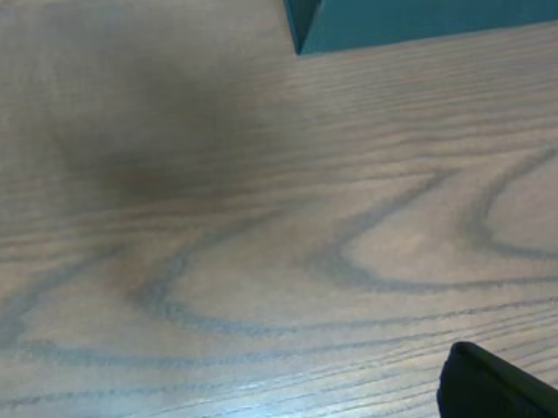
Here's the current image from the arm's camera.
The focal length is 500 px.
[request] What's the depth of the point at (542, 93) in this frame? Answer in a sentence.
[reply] The photo places the point at (542, 93) at a depth of 36.6 centimeters.
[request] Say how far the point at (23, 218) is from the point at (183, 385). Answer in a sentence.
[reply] The actual distance between the point at (23, 218) and the point at (183, 385) is close to 13.9 centimeters.
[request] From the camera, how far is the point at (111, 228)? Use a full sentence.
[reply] The distance between the camera and the point at (111, 228) comes out to 29.4 centimeters.
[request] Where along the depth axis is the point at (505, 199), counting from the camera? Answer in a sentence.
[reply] Measured from the camera, the point at (505, 199) is 34.2 centimeters away.
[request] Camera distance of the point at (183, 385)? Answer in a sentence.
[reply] From the viewpoint of this photo, the point at (183, 385) is 28.1 centimeters away.
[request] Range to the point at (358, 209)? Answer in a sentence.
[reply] The camera sees the point at (358, 209) at a depth of 32.3 centimeters.
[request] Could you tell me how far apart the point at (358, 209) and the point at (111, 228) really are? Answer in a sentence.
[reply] The vector from the point at (358, 209) to the point at (111, 228) has a length of 15.5 centimeters.
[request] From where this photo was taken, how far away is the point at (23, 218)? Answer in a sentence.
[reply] Along the camera's viewing axis, the point at (23, 218) is 28.5 centimeters out.
